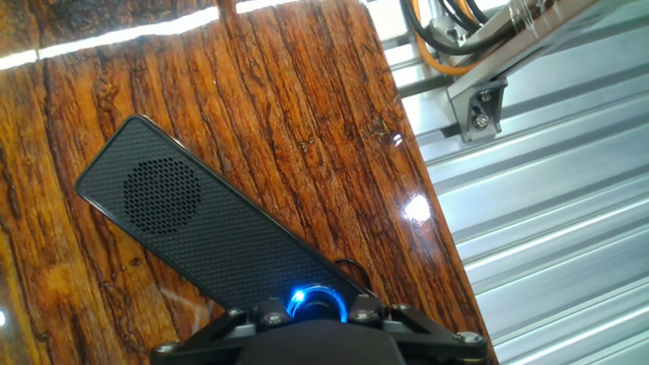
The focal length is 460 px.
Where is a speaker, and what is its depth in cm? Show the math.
Pixel: (169, 202)
Endpoints: (102, 148), (290, 296)
Apparent size = sqrt((290 - 102)**2 + (296 - 148)**2) = 239 px
Physical size ~ 13.7 cm
Depth = focal length * physical size / apparent size = 460 * 13.7 / 239 = 26.4 cm
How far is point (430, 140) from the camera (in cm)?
35.8
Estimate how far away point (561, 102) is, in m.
0.38
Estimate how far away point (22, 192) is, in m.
0.31
